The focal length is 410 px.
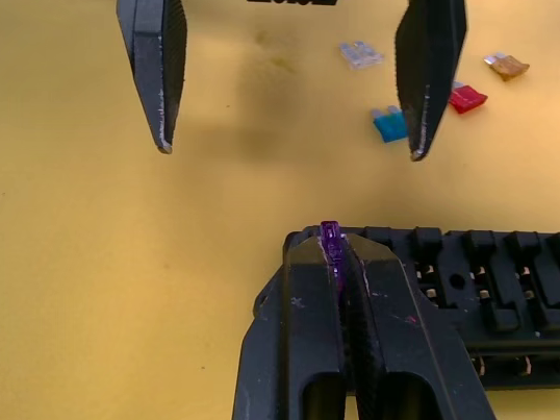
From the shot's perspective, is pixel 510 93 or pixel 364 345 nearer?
pixel 364 345

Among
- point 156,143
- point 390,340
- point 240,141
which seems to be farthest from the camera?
point 240,141

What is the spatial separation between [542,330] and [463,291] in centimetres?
2.5

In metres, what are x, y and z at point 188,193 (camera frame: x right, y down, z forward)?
(-0.036, -0.006, 0.163)

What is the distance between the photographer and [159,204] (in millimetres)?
159

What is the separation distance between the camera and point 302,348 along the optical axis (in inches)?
2.36

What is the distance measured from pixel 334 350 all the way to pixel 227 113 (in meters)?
0.146

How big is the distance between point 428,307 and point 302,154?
12.0 centimetres

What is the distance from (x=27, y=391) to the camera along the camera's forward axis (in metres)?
0.122

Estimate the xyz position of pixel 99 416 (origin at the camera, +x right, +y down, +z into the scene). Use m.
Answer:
(-0.052, 0.060, 0.120)

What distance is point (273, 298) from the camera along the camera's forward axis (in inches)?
2.85

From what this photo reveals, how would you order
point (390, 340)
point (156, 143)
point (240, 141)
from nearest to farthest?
point (390, 340) → point (156, 143) → point (240, 141)

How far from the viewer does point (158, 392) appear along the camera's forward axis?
125mm

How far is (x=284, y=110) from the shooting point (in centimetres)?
19.3

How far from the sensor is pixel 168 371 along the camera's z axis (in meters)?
0.128

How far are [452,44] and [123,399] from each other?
14.6cm

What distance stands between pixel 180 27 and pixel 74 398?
11.9 centimetres

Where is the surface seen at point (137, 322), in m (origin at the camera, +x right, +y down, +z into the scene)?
(-0.046, 0.037, 0.135)

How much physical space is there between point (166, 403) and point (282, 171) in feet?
0.316

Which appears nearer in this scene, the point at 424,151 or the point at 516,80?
the point at 424,151

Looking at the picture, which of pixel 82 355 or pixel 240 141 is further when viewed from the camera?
pixel 240 141

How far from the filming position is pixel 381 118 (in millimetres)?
191

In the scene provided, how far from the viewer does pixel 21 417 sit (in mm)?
118
